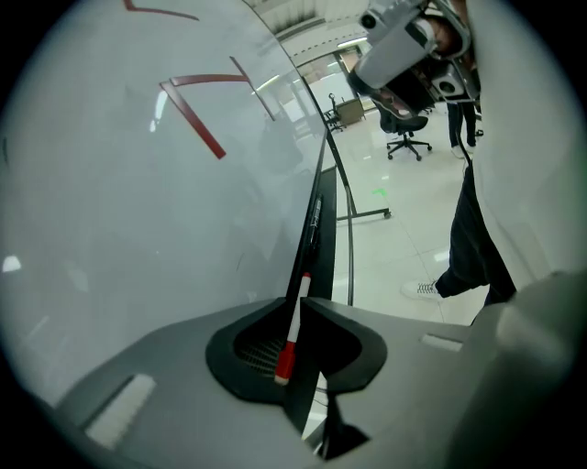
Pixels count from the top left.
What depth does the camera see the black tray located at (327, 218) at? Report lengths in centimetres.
approximately 20.6 centimetres

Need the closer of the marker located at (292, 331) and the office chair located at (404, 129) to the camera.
the marker

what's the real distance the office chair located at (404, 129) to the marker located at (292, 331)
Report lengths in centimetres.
approximately 224.2 centimetres

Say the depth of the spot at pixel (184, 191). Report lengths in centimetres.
approximately 7.0 centimetres

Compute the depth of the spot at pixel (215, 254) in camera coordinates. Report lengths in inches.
approximately 3.3 inches

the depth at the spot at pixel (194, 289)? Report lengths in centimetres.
approximately 6.7 centimetres

